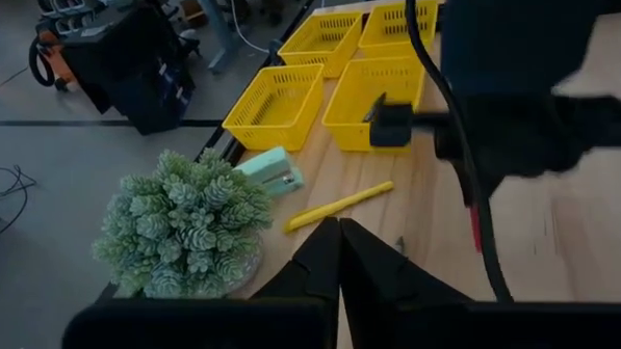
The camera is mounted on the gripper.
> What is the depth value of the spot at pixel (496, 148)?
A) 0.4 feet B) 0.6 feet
B) 0.6 feet
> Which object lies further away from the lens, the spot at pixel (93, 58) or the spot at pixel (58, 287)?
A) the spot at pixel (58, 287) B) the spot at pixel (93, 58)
B) the spot at pixel (93, 58)
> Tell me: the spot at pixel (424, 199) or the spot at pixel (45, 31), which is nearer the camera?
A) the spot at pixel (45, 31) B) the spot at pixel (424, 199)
B) the spot at pixel (424, 199)
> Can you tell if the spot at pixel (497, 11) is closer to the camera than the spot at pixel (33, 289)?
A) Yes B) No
A) Yes
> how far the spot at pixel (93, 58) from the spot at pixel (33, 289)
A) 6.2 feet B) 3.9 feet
B) 3.9 feet
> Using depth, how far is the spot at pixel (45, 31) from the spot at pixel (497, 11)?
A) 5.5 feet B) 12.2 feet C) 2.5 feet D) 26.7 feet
B) 12.2 feet
